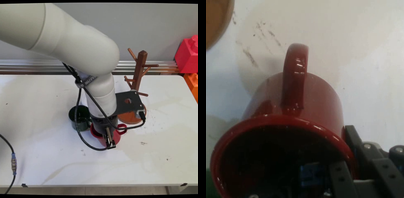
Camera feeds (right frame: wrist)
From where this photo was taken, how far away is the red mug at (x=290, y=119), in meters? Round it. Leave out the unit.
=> 0.12
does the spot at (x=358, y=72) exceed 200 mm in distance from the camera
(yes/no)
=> yes
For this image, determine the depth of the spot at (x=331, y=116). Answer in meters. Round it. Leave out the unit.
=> 0.15
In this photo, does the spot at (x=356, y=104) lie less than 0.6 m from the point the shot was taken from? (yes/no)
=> yes
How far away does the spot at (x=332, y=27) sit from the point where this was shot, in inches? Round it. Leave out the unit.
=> 10
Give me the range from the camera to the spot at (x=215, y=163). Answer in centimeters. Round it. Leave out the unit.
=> 14
